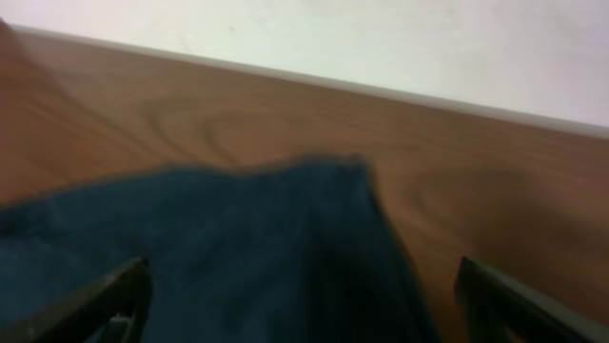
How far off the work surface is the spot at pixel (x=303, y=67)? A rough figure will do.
~17 millimeters
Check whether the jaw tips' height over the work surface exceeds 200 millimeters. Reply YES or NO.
NO
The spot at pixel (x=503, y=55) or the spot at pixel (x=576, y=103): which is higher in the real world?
the spot at pixel (x=503, y=55)
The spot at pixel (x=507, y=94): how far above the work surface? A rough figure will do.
~25 millimeters
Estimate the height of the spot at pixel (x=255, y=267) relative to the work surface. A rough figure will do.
~0 millimeters
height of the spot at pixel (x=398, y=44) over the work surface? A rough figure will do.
~55 millimeters
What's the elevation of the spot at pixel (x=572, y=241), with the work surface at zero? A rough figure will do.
~0 millimeters
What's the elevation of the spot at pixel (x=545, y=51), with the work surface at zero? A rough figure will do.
~62 millimeters
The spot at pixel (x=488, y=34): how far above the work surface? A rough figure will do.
~70 millimeters
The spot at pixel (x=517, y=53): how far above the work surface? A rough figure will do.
~59 millimeters
